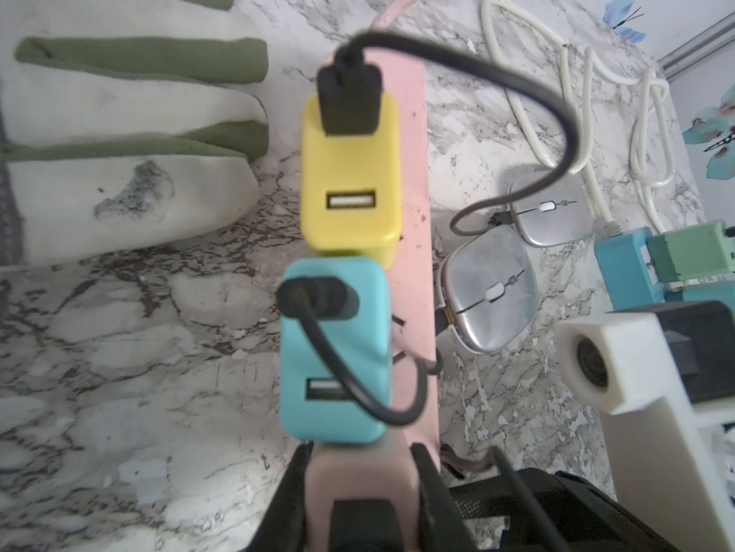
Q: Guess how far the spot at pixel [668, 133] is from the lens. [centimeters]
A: Its depth is about 50 centimeters.
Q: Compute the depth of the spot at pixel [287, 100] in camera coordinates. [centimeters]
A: 17 centimeters.
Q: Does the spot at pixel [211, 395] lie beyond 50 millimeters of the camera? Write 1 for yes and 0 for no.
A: 1
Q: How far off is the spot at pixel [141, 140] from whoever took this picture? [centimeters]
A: Somewhere near 12 centimeters.
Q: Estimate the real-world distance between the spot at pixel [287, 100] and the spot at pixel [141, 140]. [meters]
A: My estimate is 0.08 meters.
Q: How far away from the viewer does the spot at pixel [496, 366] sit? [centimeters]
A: 21 centimeters from the camera.
